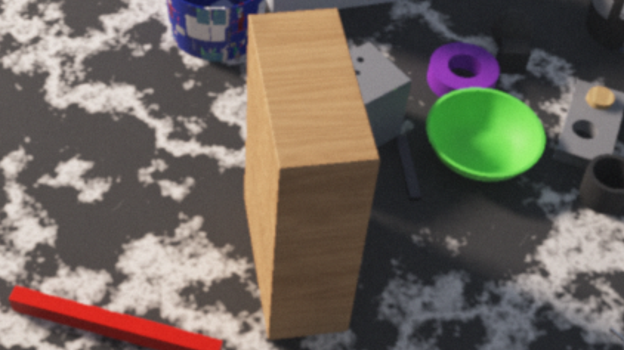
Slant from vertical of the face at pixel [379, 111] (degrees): 0°
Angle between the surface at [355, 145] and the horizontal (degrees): 0°
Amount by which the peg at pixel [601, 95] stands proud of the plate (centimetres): 0.7 cm
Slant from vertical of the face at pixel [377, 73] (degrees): 90°
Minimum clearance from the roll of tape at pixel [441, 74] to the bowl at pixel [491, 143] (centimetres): 1.1 cm
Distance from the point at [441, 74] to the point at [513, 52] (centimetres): 7.4 cm
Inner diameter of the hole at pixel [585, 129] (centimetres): 2.4 cm
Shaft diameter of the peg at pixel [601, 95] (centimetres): 2.4 cm
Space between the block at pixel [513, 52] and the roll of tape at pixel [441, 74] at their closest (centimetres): 0.6 cm
